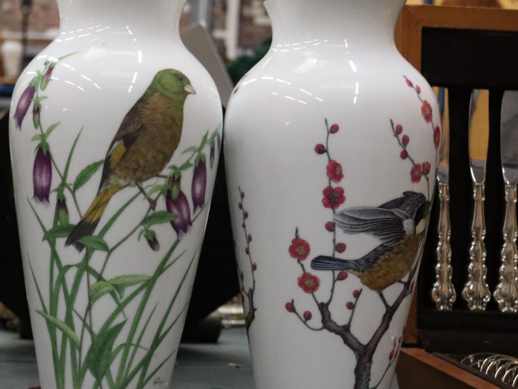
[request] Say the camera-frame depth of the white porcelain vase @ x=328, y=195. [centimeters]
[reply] 90.6 cm
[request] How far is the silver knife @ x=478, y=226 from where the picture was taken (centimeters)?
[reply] 111.4 cm
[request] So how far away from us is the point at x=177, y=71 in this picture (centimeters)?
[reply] 91.6 cm
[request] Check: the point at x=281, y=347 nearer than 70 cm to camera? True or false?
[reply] False
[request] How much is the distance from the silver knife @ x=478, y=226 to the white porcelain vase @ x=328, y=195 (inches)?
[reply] 10.4 in
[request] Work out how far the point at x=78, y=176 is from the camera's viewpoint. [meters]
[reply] 0.901 m
